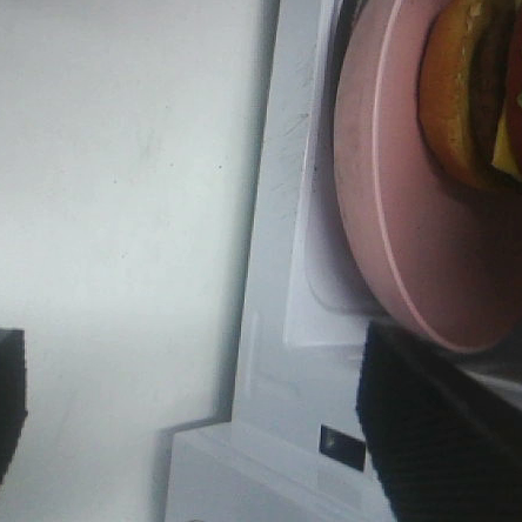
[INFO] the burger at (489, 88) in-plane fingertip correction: Right: 142 mm, up: 29 mm
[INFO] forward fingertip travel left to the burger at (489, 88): 177 mm
